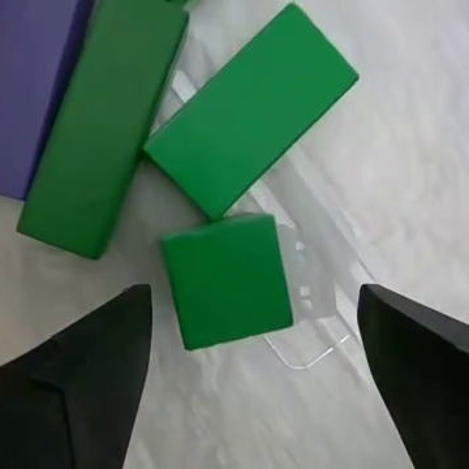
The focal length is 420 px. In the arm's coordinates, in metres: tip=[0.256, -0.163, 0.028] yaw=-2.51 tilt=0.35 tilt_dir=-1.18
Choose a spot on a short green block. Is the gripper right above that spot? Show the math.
Short green block: at (227, 282)
Spot straight below the gripper: (243, 299)
Error right in the picture ≈ -0.005 m
Error up in the picture ≈ 0.005 m
Picture right, in the arm's axes = (cos(yaw), sin(yaw)) = (cos(-2.51), sin(-2.51)) = (-0.807, -0.590)
Picture up, in the arm's axes = (-sin(yaw), cos(yaw)) = (0.590, -0.807)
Move = error right × picture right + error up × picture up = -0.005 × (-0.807, -0.590) + 0.005 × (0.590, -0.807) = (0.007, -0.001) m
New position = tip + move = (0.256, -0.163) + (0.007, -0.001) = (0.263, -0.164) m
Distance to move = √(0.007² + (-0.001)²) = 0.007 m
Lined up (within 0.02 m)? 0.007 < 0.02, so yes
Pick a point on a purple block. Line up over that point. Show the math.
Purple block: at (8, 90)
Spot straight below the gripper: (243, 299)
Error right in the picture ≈ -0.068 m
Error up in the picture ≈ 0.060 m
Picture right, in the arm's axes = (cos(yaw), sin(yaw)) = (cos(-2.51), sin(-2.51)) = (-0.807, -0.590)
Picture up, in the arm's axes = (-sin(yaw), cos(yaw)) = (0.590, -0.807)
Move = error right × picture right + error up × picture up = -0.068 × (-0.807, -0.590) + 0.060 × (0.590, -0.807) = (0.090, -0.008) m
New position = tip + move = (0.256, -0.163) + (0.090, -0.008) = (0.346, -0.171) m
Distance to move = √(0.090² + (-0.008)²) = 0.090 m
Lined up before the move (within 0.02 m)? 0.090 ≥ 0.02, so no
